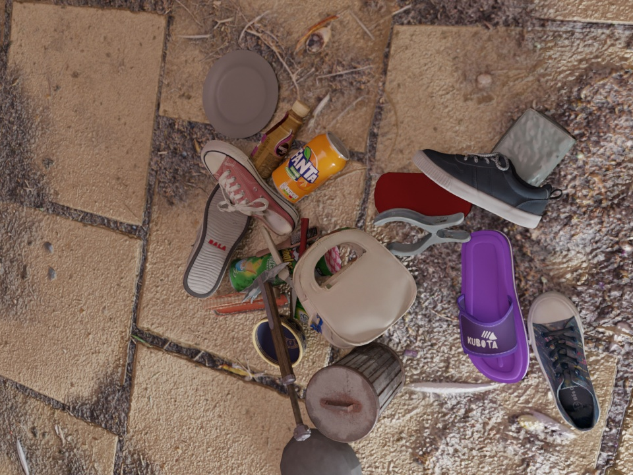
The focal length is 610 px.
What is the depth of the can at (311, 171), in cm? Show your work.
Edges: (277, 190), (342, 142)
True size parallel to the image plane ≈ 15.3 cm
Apparent size = √((342 - 277)² + (190 - 142)²) = 81 px
Depth = focal length · true size / apparent size = 610 · 15.3 / 81 = 115.2 cm
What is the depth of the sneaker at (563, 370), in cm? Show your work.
Edges: (547, 291), (581, 431)
True size parallel to the image plane ≈ 23.6 cm
Apparent size = √((581 - 547)² + (431 - 291)²) = 144 px
Depth = focal length · true size / apparent size = 610 · 23.6 / 144 = 100.0 cm
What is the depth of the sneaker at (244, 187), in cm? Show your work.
Edges: (204, 145), (288, 234)
True size parallel to the image plane ≈ 23.7 cm
Apparent size = √((288 - 204)² + (234 - 145)²) = 122 px
Depth = focal length · true size / apparent size = 610 · 23.7 / 122 = 118.5 cm
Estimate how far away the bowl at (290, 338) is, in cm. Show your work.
Edges: (252, 341), (306, 341)
True size parallel to the image plane ≈ 10.8 cm
Apparent size = 306 - 252 = 54 px
Depth = focal length · true size / apparent size = 610 · 10.8 / 54 = 122.0 cm
